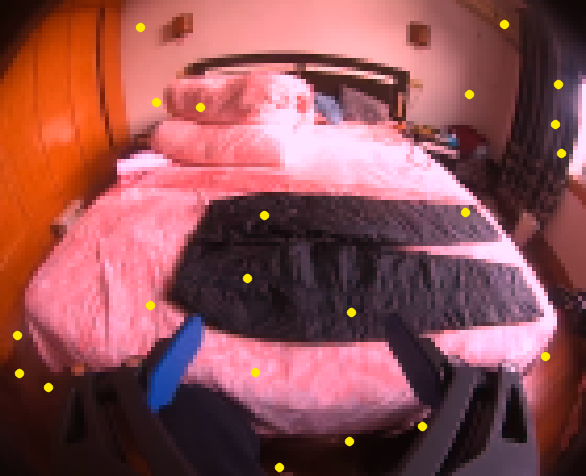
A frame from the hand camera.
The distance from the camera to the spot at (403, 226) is 0.54 meters.
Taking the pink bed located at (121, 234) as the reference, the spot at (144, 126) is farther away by 1.25 meters.
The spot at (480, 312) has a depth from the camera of 0.34 meters.
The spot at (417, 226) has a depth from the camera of 0.54 meters.
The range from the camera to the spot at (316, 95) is 1.43 meters.
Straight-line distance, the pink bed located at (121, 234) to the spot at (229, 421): 0.55 meters.
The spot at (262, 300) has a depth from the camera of 0.38 meters.
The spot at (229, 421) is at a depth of 0.24 meters.
